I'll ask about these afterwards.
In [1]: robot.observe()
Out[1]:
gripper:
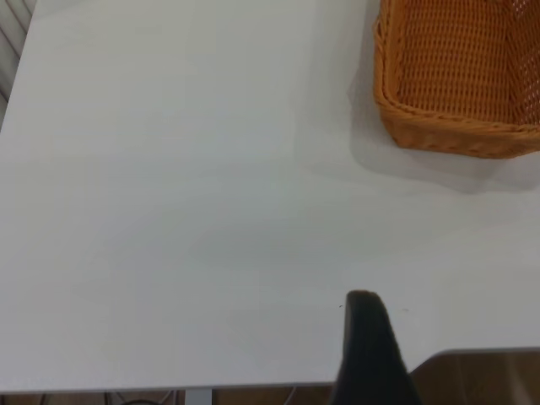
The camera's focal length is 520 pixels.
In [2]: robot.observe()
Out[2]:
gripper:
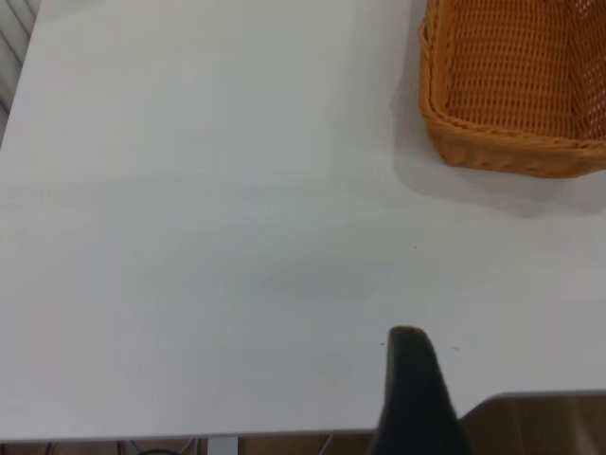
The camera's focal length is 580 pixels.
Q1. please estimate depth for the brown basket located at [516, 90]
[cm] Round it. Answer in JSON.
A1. {"answer_cm": 59}

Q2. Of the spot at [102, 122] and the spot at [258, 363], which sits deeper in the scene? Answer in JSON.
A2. {"answer": "spot at [102, 122]"}

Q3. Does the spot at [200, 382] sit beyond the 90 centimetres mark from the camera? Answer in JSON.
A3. {"answer": false}

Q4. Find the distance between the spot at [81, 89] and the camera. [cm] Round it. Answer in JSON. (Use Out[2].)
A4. {"answer_cm": 61}

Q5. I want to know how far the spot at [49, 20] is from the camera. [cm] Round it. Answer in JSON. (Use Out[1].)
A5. {"answer_cm": 65}

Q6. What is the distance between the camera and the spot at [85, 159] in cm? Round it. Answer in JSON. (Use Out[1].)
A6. {"answer_cm": 56}

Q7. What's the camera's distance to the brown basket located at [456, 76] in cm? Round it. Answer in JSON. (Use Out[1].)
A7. {"answer_cm": 59}

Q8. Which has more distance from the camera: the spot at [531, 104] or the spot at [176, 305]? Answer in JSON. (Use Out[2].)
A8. {"answer": "spot at [531, 104]"}

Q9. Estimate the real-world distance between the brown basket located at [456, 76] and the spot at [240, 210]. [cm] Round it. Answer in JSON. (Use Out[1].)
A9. {"answer_cm": 29}

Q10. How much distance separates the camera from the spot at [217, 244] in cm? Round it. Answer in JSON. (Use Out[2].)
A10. {"answer_cm": 53}

